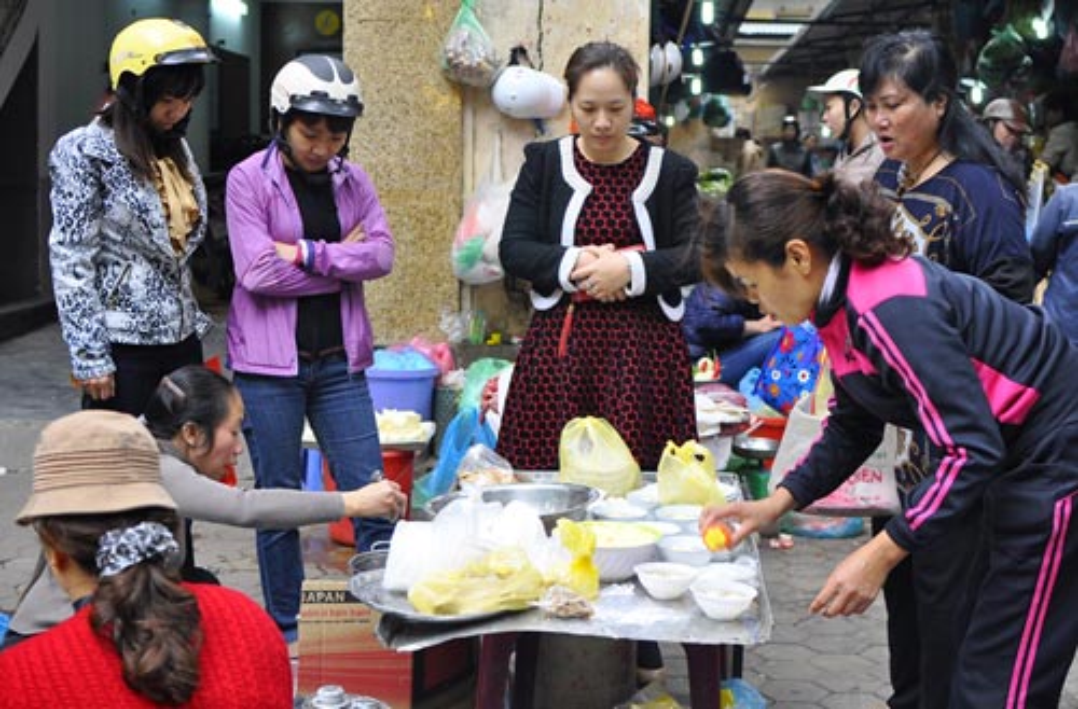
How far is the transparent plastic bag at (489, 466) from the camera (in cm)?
385.7
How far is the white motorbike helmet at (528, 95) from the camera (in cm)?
666.4
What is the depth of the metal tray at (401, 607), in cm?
278.1
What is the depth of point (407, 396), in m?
6.391
